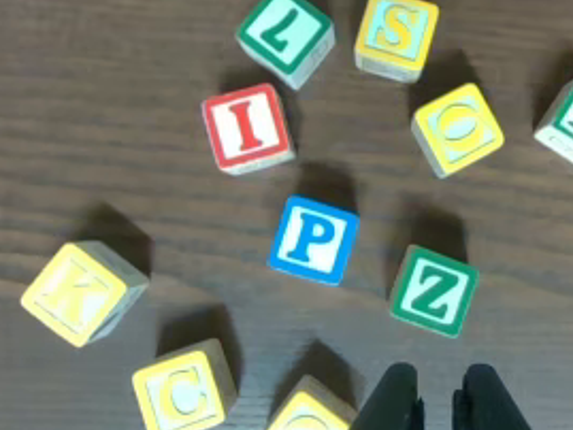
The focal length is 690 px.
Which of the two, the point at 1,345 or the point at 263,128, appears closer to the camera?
the point at 263,128

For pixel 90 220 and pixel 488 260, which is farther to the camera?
pixel 90 220

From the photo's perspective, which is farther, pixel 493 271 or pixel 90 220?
pixel 90 220

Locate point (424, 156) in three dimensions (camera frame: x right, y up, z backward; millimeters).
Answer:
(63, 27, -311)

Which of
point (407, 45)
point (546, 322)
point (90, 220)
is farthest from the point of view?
point (90, 220)

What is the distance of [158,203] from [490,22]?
0.565ft

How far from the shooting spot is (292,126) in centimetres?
31.8

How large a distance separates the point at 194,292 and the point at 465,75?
0.16 meters

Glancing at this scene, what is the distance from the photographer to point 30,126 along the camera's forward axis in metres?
0.33

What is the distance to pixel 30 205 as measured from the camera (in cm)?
33.0

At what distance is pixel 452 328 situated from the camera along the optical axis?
279 millimetres

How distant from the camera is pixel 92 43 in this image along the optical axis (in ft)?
1.08

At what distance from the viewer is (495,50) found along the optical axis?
30.8 centimetres

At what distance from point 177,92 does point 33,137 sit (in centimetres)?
6.5

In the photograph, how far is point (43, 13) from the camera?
1.089 feet

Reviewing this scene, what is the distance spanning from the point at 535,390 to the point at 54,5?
0.912 ft

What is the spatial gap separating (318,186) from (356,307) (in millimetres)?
57

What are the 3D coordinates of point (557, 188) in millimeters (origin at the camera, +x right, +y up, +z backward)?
(124, 12, -304)

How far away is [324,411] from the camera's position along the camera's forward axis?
28.4 cm

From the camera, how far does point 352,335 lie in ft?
1.03

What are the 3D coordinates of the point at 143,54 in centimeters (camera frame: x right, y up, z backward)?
(-6.2, 7.3, -32.7)

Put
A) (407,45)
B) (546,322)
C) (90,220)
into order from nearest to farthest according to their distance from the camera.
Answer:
(407,45), (546,322), (90,220)

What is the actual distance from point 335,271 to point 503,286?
0.08 meters
